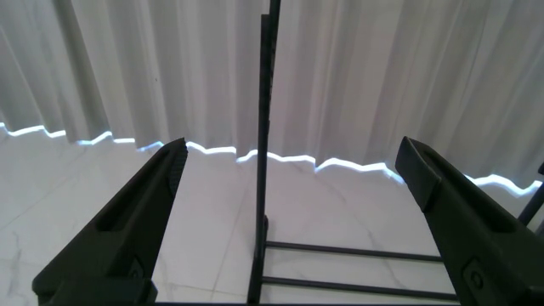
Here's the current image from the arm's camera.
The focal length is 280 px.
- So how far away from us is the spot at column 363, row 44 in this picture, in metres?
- 1.165 metres.
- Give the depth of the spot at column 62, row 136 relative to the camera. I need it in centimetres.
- Roughly 151.0 centimetres.
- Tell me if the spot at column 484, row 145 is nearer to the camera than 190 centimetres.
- yep
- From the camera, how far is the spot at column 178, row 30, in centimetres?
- I'd say 122.8 centimetres.
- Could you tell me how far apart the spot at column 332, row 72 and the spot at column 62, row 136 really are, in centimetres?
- ~147.7 centimetres
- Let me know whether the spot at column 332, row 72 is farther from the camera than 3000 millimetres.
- nope
